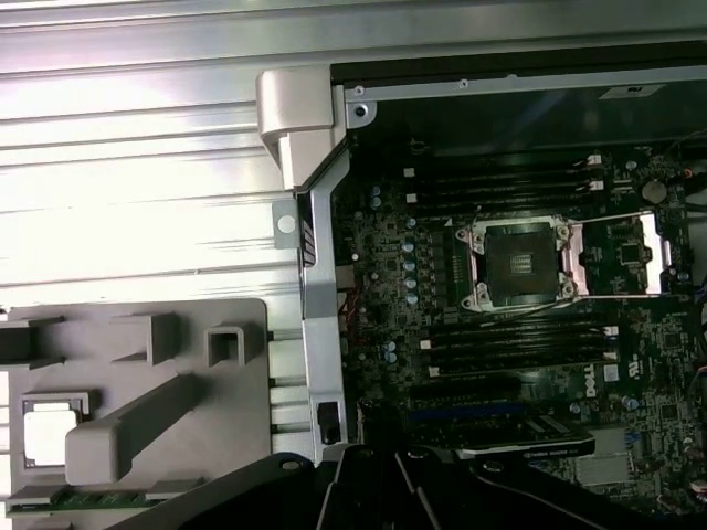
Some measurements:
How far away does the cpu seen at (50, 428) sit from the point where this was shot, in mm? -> 350 millimeters.
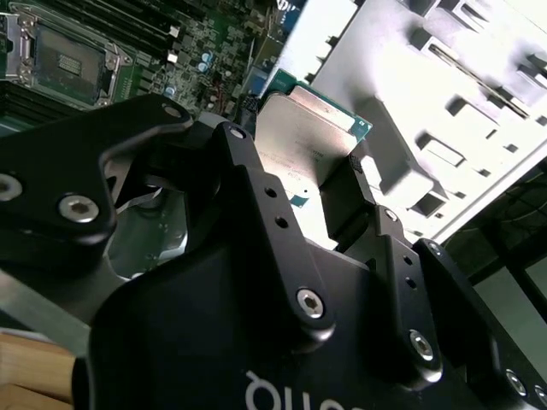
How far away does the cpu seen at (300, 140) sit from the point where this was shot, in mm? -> 146 millimeters.
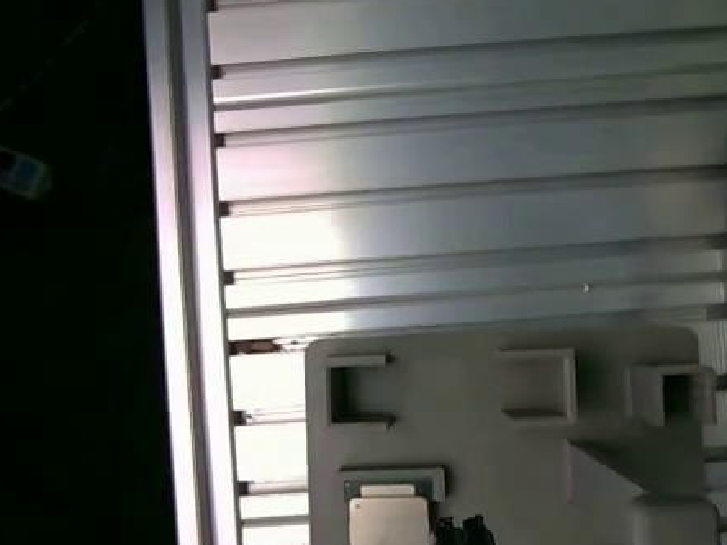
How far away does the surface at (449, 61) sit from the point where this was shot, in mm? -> 377 millimeters.
